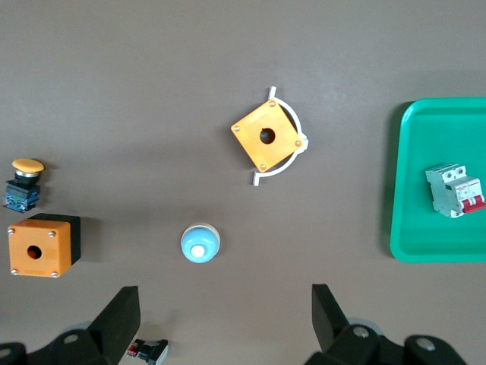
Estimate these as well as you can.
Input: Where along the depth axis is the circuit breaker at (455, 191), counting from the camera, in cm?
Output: roughly 42.3 cm
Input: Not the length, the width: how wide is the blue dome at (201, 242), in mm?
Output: roughly 63 mm
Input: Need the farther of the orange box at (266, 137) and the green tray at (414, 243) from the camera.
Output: the green tray
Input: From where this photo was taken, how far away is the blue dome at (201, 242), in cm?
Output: roughly 46.2 cm
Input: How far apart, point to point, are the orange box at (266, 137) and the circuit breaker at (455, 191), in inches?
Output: roughly 11.3 in
